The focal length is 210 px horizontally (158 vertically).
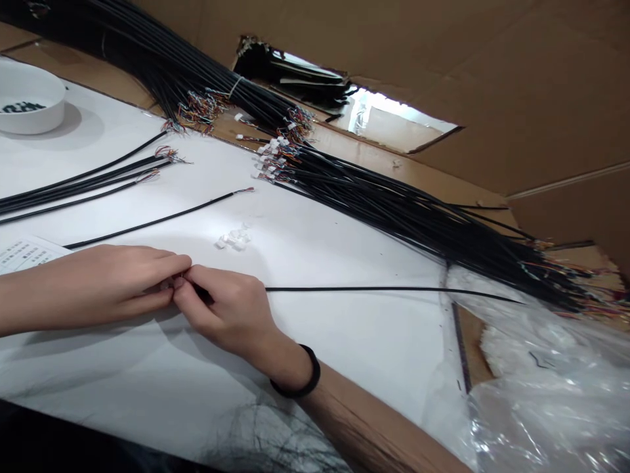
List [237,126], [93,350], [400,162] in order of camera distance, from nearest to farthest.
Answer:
[93,350] → [237,126] → [400,162]

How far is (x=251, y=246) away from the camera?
24.9 centimetres

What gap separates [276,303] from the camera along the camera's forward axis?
0.24m

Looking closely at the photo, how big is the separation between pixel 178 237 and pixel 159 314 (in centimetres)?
10.7

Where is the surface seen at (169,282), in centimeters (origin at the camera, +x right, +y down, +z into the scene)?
(-12.4, 5.9, 16.0)

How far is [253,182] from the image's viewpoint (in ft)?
0.97

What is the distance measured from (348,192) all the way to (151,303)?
33.0 cm

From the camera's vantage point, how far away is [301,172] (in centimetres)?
32.8

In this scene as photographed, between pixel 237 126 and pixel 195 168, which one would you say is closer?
pixel 195 168

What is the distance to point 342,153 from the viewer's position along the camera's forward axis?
17.94 inches

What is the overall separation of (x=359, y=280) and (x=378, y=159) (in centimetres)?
32.2

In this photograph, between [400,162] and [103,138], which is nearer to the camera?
[103,138]

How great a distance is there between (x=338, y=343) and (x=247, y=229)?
0.19 m

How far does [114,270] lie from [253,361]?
0.14m

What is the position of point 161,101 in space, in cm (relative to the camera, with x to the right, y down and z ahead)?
(-20.2, -26.5, 23.9)

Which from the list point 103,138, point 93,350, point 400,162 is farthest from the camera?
point 400,162

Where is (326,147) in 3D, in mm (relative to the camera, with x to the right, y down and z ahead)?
(16, -212, 435)

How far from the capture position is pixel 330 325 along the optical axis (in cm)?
27.3

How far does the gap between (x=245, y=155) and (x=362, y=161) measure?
238 mm

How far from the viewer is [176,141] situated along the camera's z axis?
0.25m

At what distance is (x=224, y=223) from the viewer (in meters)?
0.24

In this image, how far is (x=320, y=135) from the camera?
0.44m

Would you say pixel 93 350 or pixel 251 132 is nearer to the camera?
pixel 93 350
